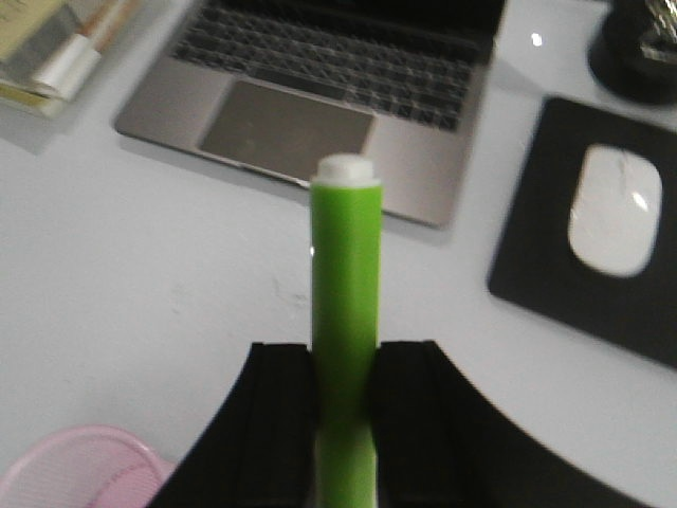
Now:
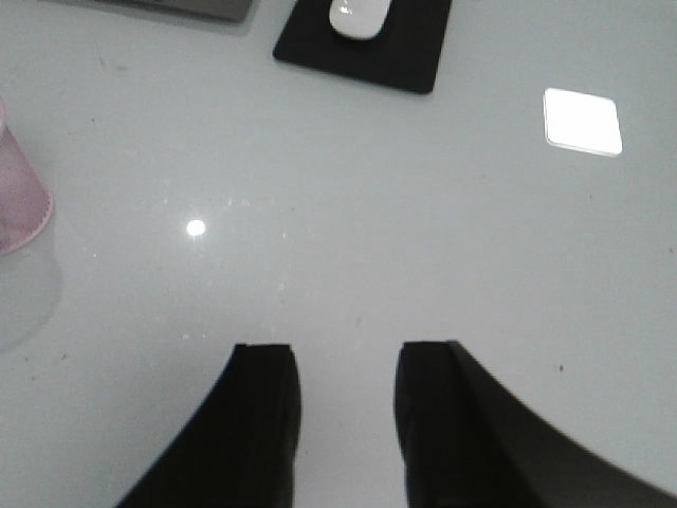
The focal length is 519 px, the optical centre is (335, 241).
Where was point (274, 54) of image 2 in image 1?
[488, 286]
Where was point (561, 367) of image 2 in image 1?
out of view
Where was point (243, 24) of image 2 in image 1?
[444, 232]
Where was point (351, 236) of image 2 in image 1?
out of view
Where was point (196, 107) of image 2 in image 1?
hidden
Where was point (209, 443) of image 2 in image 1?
on the gripper
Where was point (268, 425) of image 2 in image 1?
on the gripper
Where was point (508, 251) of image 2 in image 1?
out of view
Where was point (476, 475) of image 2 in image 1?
on the gripper
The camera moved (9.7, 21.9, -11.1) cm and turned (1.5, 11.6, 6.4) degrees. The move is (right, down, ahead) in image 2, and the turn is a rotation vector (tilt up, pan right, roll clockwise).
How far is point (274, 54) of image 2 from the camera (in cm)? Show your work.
Same point in image 1: (488, 286)
Lens distortion: small
Corrected for the turn = (488, 286) rotated by (-1.5, -11.6, -6.4) degrees = (384, 287)
Disparity in y = 287 − 54 = 233 px
Pixels from centre = 287 − 241 = 46 px
Depth = (focal length × move down − pixels from centre × move ahead) ÷ disparity = (519 × 21.9 − 46 × (-11.1)) ÷ 233 = (11366.1 − (-510.6)) ÷ 233 = 11876.7 ÷ 233 = 51.0 cm
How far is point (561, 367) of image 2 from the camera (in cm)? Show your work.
Same point in image 1: out of view, so can't triangulate
Estimated depth ≈ 38.5 cm
